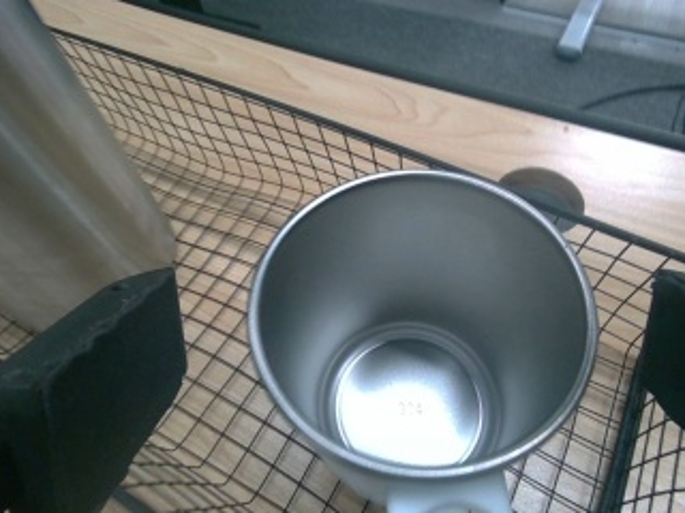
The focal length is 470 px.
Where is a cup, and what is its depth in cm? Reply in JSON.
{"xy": [422, 317], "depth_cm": 17.5}
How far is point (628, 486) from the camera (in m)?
0.182
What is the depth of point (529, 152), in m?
0.287
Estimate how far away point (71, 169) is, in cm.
17.6
